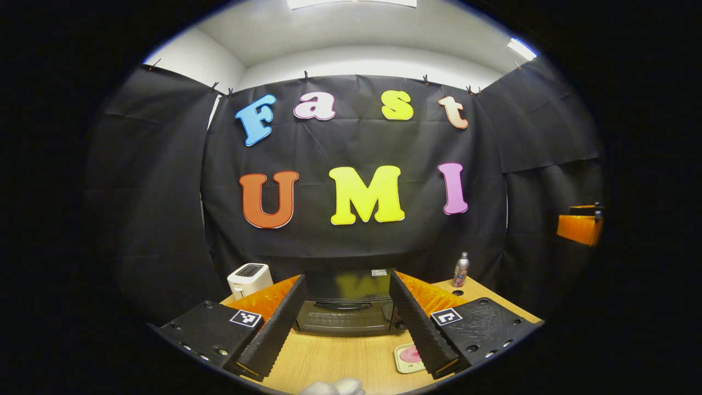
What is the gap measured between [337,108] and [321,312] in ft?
3.090

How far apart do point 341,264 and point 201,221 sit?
2.383 feet

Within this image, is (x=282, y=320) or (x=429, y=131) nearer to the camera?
(x=282, y=320)

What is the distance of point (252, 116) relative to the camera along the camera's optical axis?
2.477ft

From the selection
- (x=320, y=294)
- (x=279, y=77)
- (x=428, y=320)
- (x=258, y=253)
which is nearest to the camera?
(x=428, y=320)

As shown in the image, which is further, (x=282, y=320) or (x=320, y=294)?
(x=320, y=294)

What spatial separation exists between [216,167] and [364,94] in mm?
888

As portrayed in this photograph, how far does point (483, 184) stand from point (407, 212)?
1.639ft

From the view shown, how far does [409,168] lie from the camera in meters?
0.765

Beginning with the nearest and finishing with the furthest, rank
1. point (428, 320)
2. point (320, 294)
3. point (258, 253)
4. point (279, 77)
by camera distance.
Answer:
point (428, 320) < point (320, 294) < point (258, 253) < point (279, 77)

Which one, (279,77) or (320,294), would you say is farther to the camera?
(279,77)

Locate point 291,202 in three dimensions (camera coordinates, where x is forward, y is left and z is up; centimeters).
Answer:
(73.5, 25.3, 0.0)

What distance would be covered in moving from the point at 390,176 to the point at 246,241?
75.4 centimetres

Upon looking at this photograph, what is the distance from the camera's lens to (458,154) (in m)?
0.746

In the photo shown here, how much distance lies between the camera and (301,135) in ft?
2.499

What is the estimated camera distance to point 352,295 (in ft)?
1.185

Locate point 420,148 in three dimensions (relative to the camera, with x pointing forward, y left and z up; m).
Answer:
(0.769, -0.345, 0.298)

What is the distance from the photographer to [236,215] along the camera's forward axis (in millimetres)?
710

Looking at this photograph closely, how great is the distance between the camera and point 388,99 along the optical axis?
782 mm

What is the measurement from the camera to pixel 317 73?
806 mm

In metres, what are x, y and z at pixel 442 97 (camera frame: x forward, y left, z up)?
(0.770, -0.562, 0.721)

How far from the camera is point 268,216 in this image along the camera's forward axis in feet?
2.383

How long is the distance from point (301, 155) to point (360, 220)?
0.426 m
